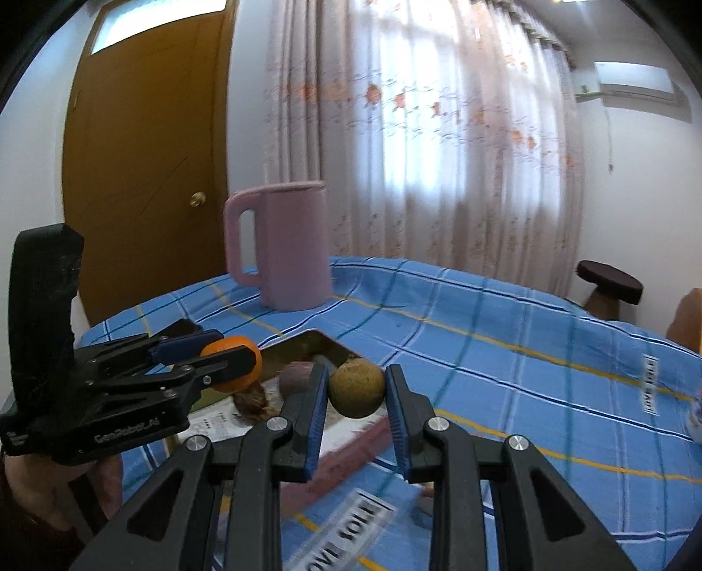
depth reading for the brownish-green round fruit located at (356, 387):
107 mm.
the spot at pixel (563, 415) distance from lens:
207 mm.
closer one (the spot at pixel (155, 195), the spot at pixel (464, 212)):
The spot at pixel (155, 195).
